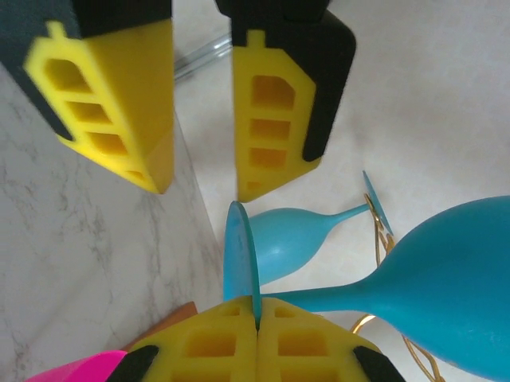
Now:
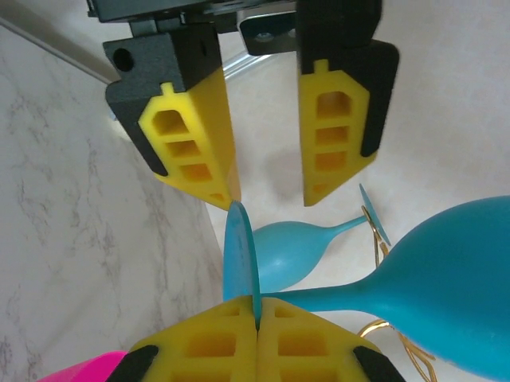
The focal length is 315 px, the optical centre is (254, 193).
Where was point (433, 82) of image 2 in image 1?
[437, 65]
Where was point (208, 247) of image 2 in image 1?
[201, 230]
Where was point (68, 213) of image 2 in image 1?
[55, 196]
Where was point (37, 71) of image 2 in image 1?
hidden
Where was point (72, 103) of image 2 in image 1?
hidden
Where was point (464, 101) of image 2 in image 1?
[468, 86]
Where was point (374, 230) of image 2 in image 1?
[377, 219]
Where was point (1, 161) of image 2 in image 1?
out of view
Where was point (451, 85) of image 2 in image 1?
[455, 68]
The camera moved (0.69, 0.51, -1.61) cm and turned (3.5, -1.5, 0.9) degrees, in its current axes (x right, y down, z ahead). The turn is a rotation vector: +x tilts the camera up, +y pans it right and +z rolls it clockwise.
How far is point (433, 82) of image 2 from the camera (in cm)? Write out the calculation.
In image 1: (437, 65)
Lens distortion: small
Without the rotation = (437, 65) rotated by (-3.5, 1.5, -0.9) degrees = (442, 82)
Parallax in x = 442 - 433 = 9 px, too small to triangulate
Depth by eye ~ 62.5 cm
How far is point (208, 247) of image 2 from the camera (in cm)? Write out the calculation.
In image 1: (201, 230)
Lens distortion: small
Without the rotation = (201, 230) rotated by (-3.5, 1.5, -0.9) degrees = (210, 250)
Parallax in y = 250 - 247 = 3 px, too small to triangulate
Depth by eye ~ 70.1 cm
